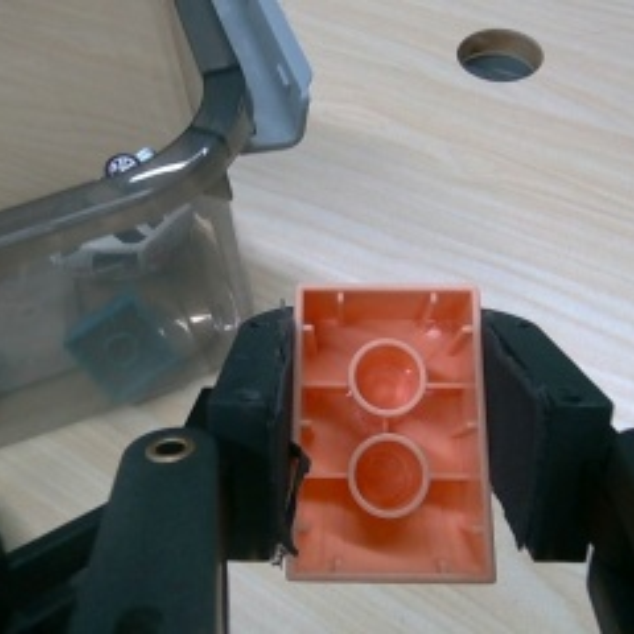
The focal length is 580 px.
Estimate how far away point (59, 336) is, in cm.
17.9
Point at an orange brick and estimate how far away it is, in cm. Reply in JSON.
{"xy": [389, 429], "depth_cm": 9.4}
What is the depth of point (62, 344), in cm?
18.3
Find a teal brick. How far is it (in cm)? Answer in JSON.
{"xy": [122, 347], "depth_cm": 19.9}
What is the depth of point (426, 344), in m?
0.103
